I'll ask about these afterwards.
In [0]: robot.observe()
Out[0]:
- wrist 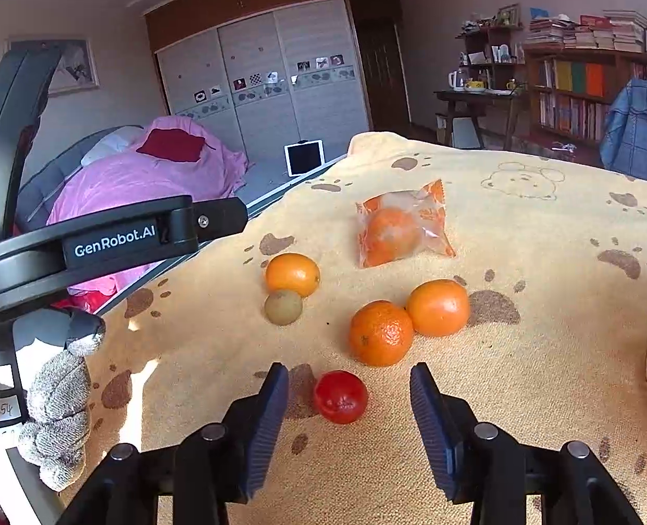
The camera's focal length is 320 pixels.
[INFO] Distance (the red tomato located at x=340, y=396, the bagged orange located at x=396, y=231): 151 millimetres
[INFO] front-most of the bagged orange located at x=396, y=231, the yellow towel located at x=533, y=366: The yellow towel
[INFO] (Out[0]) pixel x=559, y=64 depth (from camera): 1249 millimetres
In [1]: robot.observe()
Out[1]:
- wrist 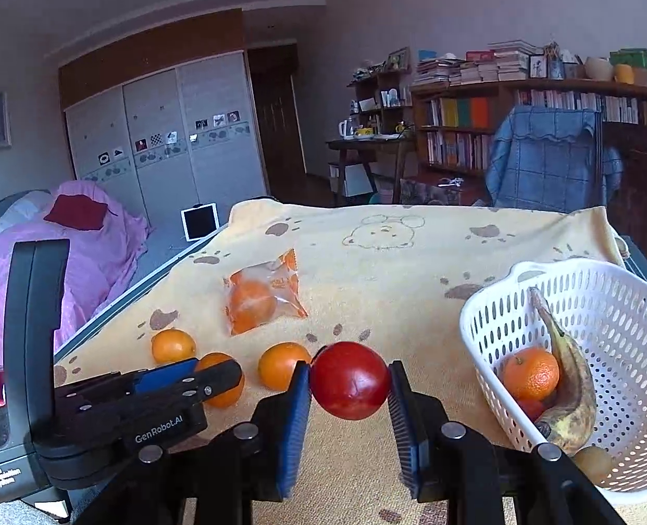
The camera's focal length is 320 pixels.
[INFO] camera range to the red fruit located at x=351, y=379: 105 millimetres
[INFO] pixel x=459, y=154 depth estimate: 1816 millimetres
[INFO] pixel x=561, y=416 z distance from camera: 107 millimetres
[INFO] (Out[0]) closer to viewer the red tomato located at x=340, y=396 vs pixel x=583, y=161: The red tomato located at x=340, y=396
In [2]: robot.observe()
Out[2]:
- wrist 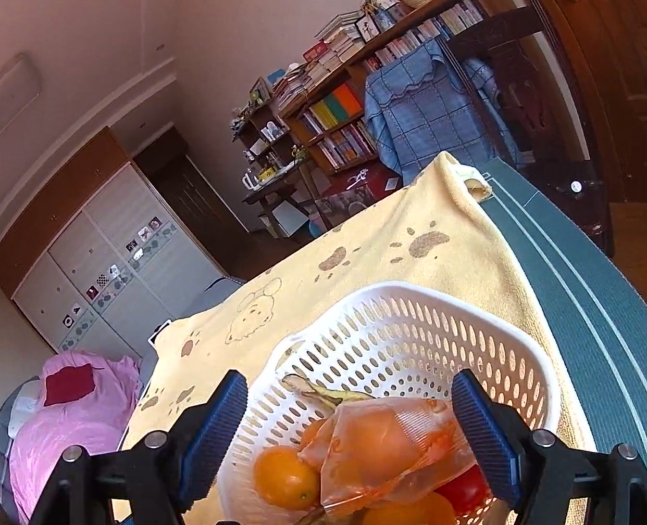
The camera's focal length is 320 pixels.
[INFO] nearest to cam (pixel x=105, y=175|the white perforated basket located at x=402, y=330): The white perforated basket located at x=402, y=330
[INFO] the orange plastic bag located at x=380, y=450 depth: 103 millimetres
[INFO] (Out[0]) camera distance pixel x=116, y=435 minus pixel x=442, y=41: -2844 millimetres
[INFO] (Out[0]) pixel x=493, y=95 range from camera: 1727 millimetres
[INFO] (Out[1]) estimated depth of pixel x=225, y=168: 3644 millimetres
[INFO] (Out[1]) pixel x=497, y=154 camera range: 1241 millimetres
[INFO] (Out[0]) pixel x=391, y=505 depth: 117 millimetres
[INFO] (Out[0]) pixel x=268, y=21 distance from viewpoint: 2939 millimetres
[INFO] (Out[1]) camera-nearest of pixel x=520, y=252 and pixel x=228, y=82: Pixel x=520, y=252
